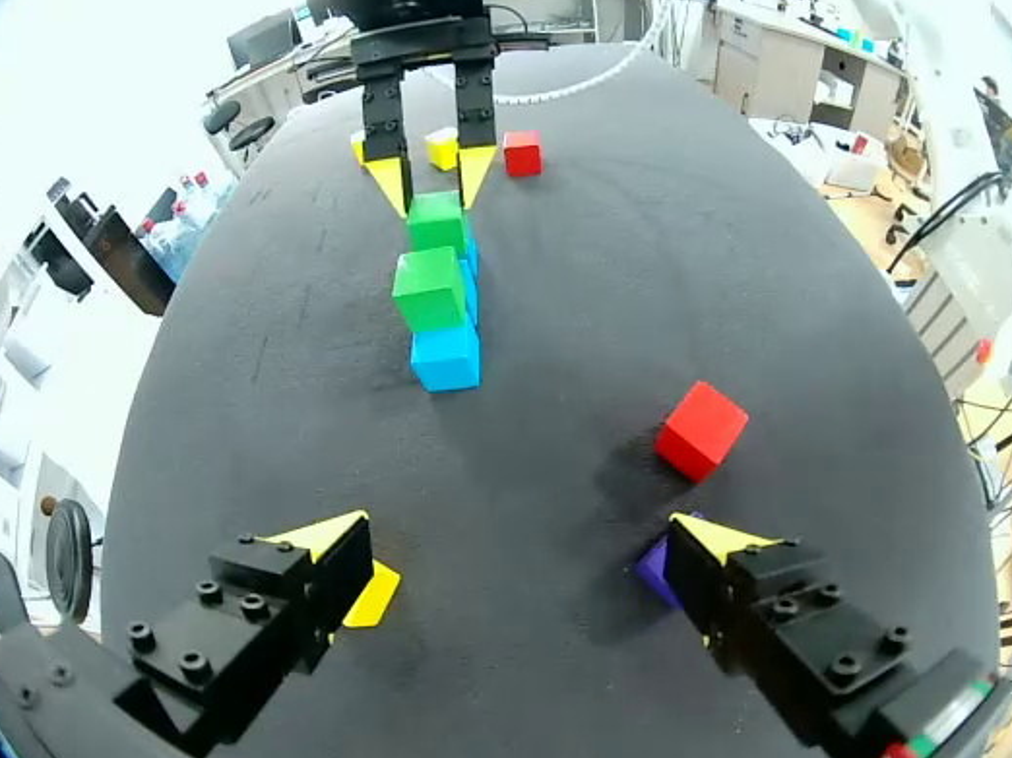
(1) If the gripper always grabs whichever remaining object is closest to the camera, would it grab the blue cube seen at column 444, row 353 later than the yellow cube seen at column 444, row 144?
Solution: no
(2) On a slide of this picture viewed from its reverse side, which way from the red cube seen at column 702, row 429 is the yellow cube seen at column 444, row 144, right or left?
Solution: right
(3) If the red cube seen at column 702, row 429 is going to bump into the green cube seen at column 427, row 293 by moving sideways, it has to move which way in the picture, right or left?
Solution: left
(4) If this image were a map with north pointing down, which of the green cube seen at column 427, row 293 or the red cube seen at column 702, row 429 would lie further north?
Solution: the red cube
